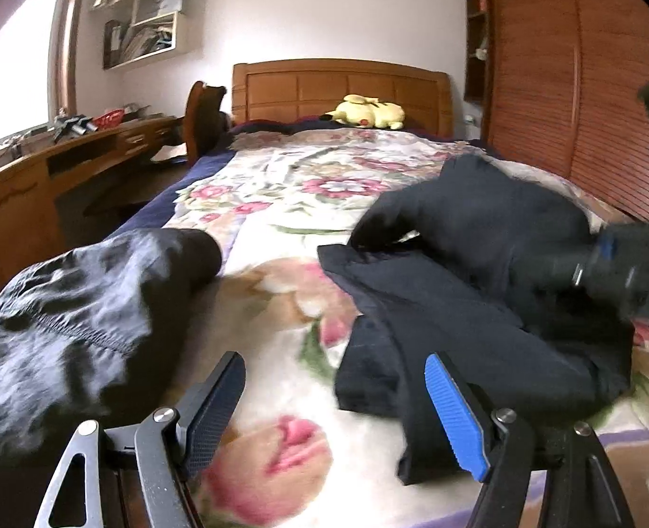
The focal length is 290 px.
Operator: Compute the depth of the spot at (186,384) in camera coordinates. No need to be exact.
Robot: It's roughly 0.20 m from the lens.
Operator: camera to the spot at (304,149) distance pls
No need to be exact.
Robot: Approximately 1.15 m.
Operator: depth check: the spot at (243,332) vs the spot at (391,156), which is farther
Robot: It would be the spot at (391,156).
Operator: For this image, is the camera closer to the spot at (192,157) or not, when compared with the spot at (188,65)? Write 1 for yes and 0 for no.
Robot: 1
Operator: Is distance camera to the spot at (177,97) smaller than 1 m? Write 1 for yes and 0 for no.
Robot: 0
